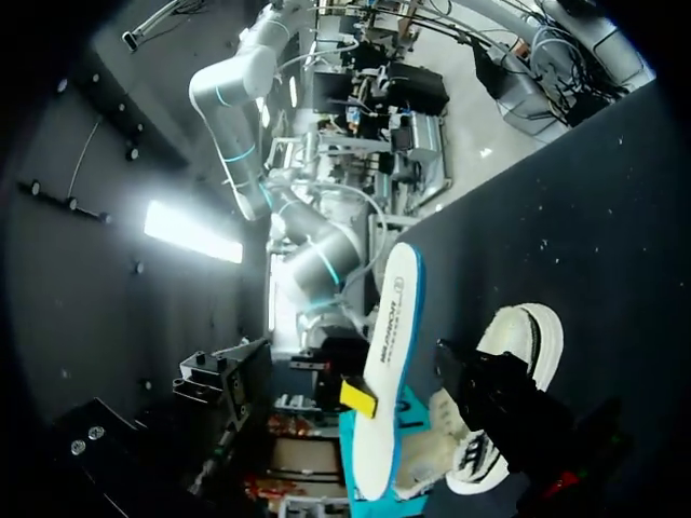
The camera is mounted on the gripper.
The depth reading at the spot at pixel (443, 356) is 93 millimeters.
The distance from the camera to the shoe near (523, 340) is 178 millimeters.
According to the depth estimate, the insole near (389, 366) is 157 millimeters from the camera.
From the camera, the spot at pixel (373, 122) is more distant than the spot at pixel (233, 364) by 2030 millimeters.
